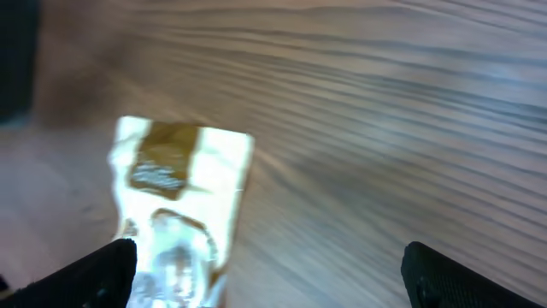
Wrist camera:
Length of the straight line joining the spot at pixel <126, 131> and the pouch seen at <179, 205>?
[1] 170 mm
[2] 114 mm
[2]

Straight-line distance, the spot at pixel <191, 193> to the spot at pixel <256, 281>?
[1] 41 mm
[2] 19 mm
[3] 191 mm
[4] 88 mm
[4]

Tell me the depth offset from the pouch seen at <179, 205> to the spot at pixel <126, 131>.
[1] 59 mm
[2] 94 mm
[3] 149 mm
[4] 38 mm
[1]

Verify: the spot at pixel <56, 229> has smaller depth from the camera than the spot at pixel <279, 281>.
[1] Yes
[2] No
[2]

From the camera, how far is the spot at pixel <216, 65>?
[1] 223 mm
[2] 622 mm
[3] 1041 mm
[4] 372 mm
[1]

